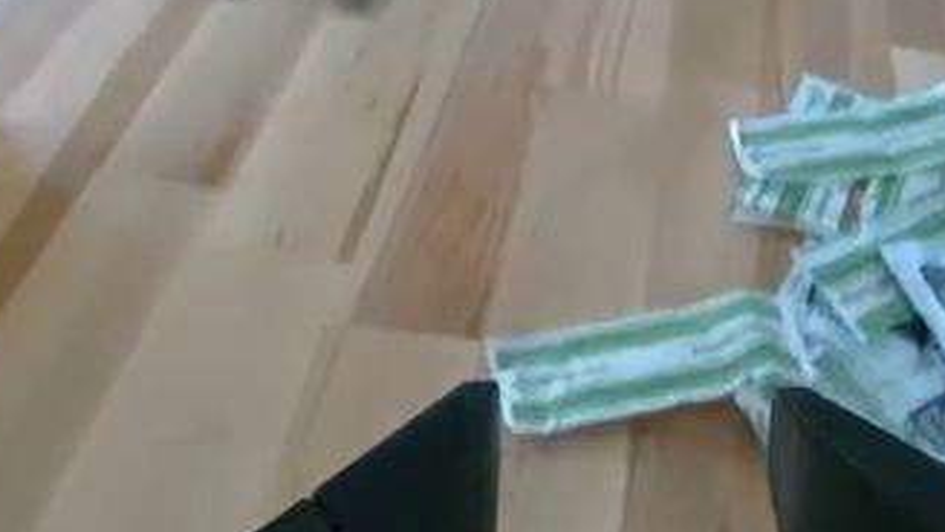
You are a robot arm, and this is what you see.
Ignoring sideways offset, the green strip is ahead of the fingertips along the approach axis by 14.3 cm.
